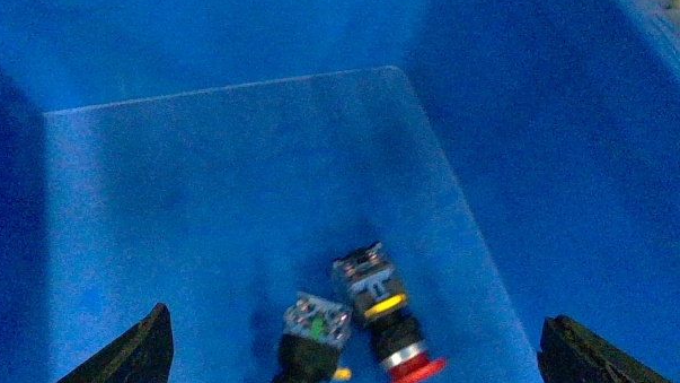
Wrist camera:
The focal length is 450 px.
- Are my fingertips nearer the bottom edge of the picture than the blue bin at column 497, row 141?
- yes
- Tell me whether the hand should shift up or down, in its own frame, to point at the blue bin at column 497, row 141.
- down
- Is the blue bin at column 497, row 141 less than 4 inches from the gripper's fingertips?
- no
